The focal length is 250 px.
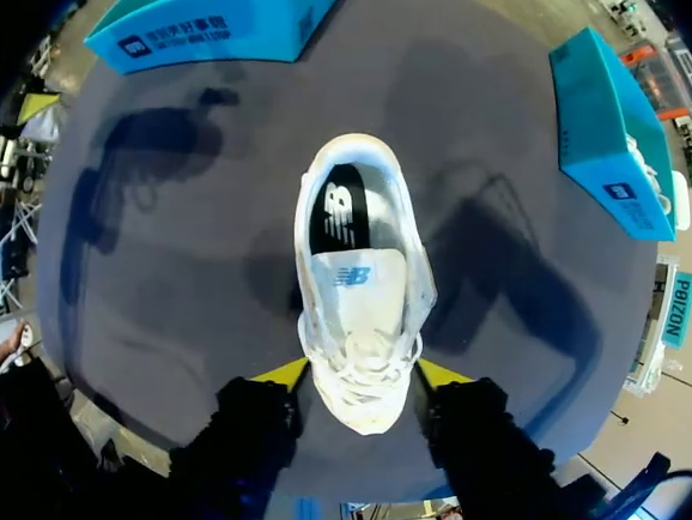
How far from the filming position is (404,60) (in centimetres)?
24.6

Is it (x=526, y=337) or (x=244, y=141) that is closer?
(x=244, y=141)

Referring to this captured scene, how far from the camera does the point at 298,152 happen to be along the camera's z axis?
0.824 ft

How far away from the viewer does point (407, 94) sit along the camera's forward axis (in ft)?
0.823

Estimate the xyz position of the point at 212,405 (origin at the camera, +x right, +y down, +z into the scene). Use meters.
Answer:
(-0.185, 0.193, 0.265)

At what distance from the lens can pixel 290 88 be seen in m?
0.244

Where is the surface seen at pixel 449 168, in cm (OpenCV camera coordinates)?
(11.8, -10.7, 26.1)

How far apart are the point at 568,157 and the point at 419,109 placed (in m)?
0.249

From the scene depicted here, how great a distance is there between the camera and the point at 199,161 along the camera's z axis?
0.245 m

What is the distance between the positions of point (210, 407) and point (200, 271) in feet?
0.619

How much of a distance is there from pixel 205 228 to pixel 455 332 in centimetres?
31.7

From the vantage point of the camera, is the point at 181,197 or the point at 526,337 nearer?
the point at 181,197

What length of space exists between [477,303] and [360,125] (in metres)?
0.250

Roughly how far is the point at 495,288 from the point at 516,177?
151mm

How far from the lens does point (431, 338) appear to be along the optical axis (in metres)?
0.274

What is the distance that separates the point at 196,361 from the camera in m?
0.260

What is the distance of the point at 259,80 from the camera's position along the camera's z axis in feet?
0.788

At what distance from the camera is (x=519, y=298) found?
0.278m

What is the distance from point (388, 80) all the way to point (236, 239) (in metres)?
0.257

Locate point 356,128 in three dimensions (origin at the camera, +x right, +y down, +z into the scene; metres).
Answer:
(0.009, -0.145, 0.252)

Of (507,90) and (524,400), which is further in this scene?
(524,400)
